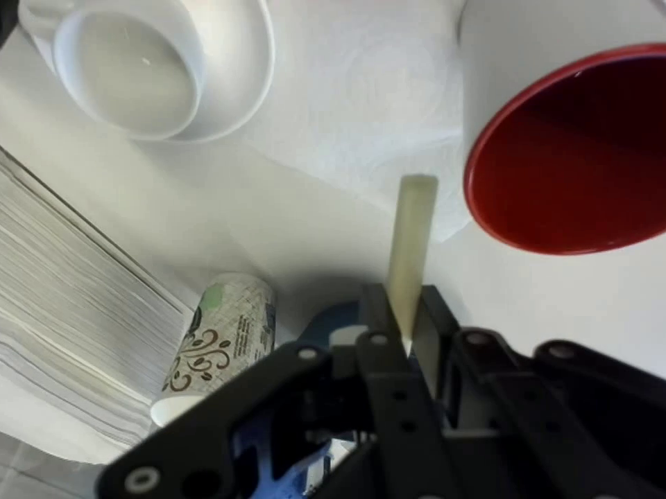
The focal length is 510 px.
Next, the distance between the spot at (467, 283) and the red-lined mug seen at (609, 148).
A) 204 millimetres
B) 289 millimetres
A
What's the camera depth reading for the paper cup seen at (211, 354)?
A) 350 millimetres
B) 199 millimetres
A
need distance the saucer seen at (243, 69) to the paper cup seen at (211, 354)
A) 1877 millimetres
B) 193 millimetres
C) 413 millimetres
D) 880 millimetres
B
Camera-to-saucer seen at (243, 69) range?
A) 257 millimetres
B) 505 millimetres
A
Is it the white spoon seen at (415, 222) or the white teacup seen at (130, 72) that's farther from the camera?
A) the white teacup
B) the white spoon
A
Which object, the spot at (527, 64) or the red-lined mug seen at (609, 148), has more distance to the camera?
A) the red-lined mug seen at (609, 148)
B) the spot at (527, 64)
A
